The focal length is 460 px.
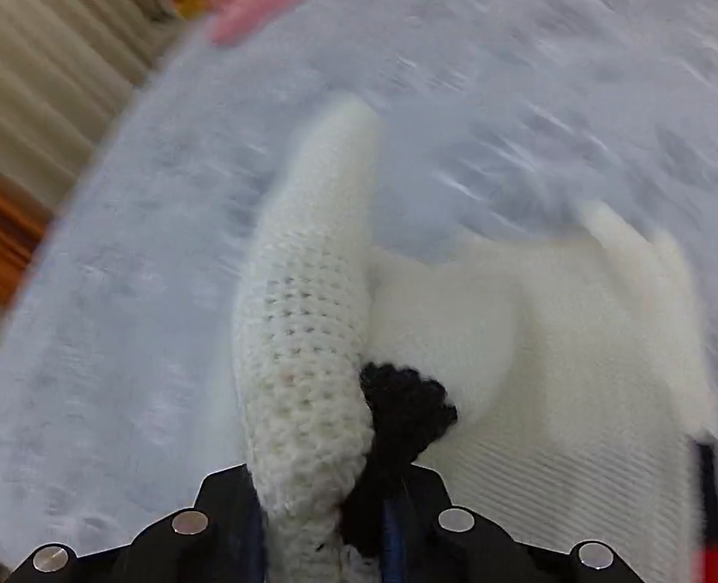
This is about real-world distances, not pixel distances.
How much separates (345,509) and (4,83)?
6.295ft

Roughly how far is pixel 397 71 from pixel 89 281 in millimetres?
519

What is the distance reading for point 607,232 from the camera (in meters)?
0.24

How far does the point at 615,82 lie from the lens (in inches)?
13.31

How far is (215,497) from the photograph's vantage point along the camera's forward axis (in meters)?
0.09

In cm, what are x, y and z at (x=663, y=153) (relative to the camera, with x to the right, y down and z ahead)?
(22.7, -10.5, 28.1)

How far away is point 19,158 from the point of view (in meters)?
1.29

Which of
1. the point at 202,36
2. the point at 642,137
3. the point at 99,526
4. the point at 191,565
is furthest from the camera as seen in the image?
the point at 202,36

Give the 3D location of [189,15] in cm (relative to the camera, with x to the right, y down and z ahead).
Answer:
(-70.8, -122.9, 168.1)

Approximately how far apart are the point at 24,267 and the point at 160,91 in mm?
802

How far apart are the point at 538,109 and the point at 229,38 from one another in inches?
33.54

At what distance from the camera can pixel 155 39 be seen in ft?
6.02

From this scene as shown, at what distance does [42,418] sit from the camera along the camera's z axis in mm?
489

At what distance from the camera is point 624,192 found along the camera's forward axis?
0.28 metres

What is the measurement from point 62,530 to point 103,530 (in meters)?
0.08

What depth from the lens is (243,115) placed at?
64.4cm

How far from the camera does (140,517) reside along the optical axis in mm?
327

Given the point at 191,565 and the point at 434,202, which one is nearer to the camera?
the point at 191,565

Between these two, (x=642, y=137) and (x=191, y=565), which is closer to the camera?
(x=191, y=565)

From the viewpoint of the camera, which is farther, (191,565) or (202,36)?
(202,36)

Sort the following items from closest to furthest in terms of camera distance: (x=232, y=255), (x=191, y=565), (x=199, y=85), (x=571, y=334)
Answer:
(x=191, y=565) → (x=571, y=334) → (x=232, y=255) → (x=199, y=85)

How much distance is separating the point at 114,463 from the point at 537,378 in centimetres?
37.7

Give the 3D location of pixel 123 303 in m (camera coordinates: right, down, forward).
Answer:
(-0.288, 0.011, 0.520)
